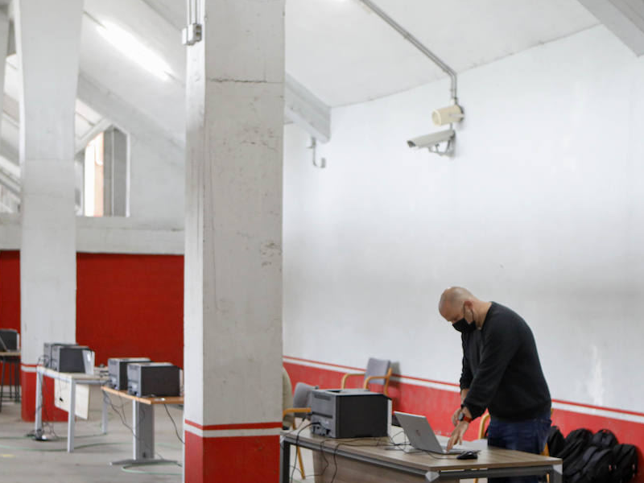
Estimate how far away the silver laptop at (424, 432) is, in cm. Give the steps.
Endpoints: (394, 412), (463, 449)
True size ~ 41.3 cm
Size in the image = sqrt((463 - 394)**2 + (449 - 412)**2) = 78 px
Focal length ~ 1020 px
Distance from the camera = focal length * true size / size in the image = 1020 * 41.3 / 78 = 540.1 cm
